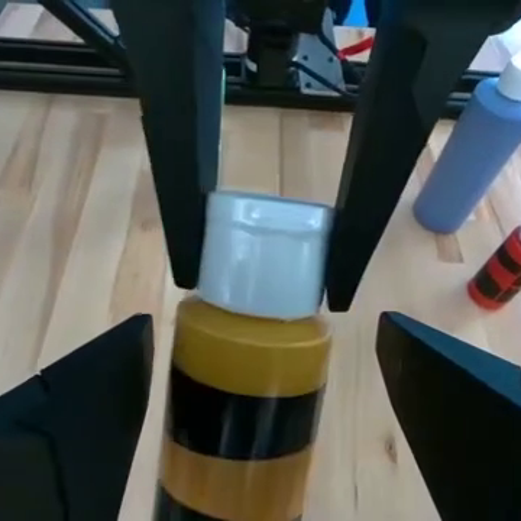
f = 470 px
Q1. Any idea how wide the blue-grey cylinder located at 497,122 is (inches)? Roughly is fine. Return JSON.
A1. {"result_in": 2}

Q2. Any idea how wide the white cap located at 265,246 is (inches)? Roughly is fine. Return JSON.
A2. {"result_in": 1}

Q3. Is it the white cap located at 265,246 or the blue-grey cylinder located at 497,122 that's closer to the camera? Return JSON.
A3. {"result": "white cap"}

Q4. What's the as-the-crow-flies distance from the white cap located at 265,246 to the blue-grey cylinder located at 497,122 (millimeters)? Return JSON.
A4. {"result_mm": 330}

